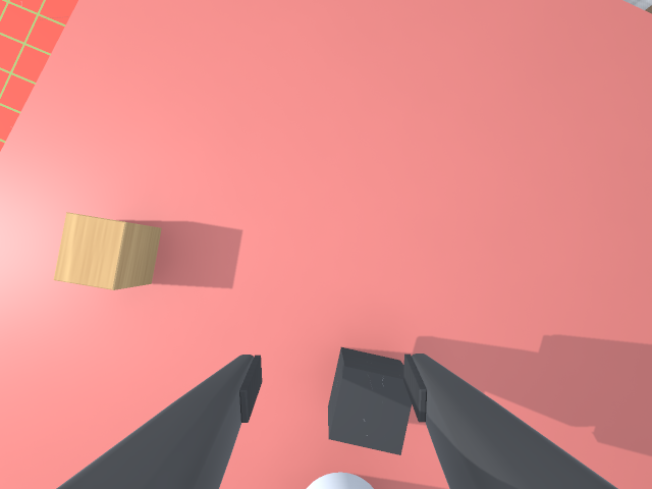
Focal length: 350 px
Using depth, how far is the block at pixel (369, 401) from the spot at pixel (83, 161)?
1) 20.6 centimetres
2) 12.9 centimetres
1) 20.6 centimetres
From the camera, how far is the block at pixel (369, 401)?
1) 8.1 centimetres
2) 4.0 centimetres
3) 16.5 centimetres
4) 1.9 centimetres
3) 16.5 centimetres
the depth at the spot at pixel (553, 373)?
1) 10.9 centimetres
2) 20.0 centimetres
2) 20.0 centimetres
What is the depth value of the spot at pixel (563, 71)?
1) 13.6 centimetres
2) 9.0 centimetres
3) 31.1 centimetres
4) 20.6 centimetres
4) 20.6 centimetres
What is the Euclidean distance between the spot at pixel (589, 33) and the spot at pixel (606, 129)?
1) 5.9 centimetres
2) 2.9 centimetres
1) 5.9 centimetres
Please compute the straight-line distance between the spot at pixel (25, 137) and the spot at pixel (178, 361).
1) 15.7 centimetres
2) 22.7 centimetres
1) 15.7 centimetres
Tell me the distance from the camera to the spot at pixel (589, 33).
1) 13.0 centimetres
2) 52.5 centimetres
3) 33.0 centimetres
4) 20.7 centimetres
4) 20.7 centimetres
what is distance of the spot at pixel (178, 361) to the camera
1) 4.9 centimetres
2) 12.5 centimetres
3) 19.9 centimetres
4) 7.8 centimetres
3) 19.9 centimetres
